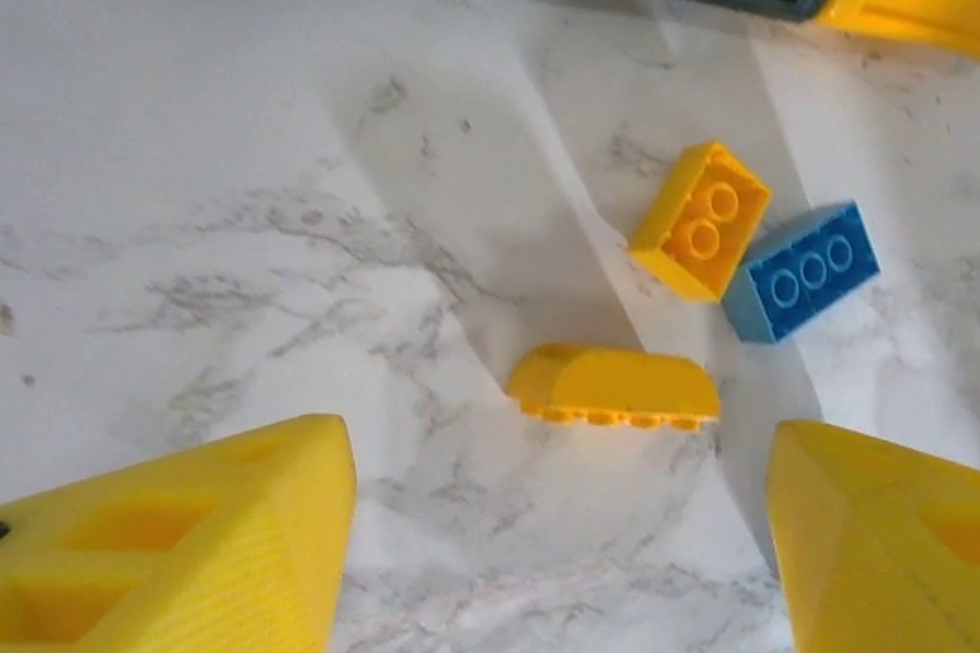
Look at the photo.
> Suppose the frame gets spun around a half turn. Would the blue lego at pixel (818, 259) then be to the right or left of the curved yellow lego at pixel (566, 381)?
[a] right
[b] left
b
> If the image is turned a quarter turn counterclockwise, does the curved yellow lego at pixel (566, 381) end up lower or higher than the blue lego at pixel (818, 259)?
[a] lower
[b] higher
a
